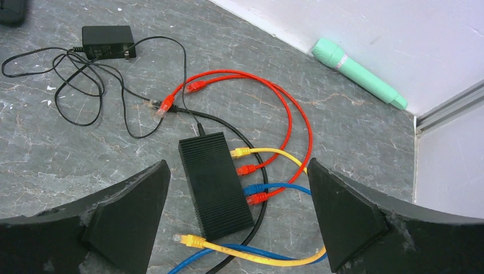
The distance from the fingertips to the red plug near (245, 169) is 21.0 centimeters.
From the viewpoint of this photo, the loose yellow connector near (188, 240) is 29.2 centimeters away.
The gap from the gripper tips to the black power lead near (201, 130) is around 22.8 centimeters.
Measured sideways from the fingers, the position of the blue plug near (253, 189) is 1.9 centimeters to the right.
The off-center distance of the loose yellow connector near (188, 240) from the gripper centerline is 6.0 centimeters to the left.
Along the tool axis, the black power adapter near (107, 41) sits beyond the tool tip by 27.5 centimeters.
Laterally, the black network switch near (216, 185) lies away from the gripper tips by 3.1 centimeters to the left.
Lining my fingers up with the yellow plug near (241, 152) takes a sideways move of 0.2 centimeters to the right.
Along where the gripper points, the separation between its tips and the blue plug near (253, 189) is 8.0 centimeters.
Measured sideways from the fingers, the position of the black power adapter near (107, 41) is 20.5 centimeters to the left.
